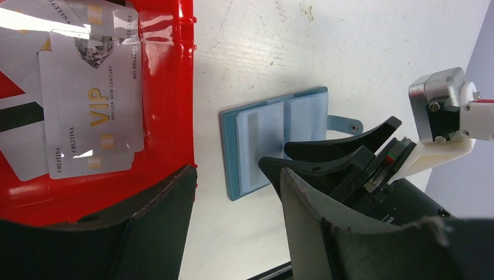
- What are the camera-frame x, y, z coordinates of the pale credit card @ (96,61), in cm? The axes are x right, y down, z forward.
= (-10.3, -5.6, 17.3)
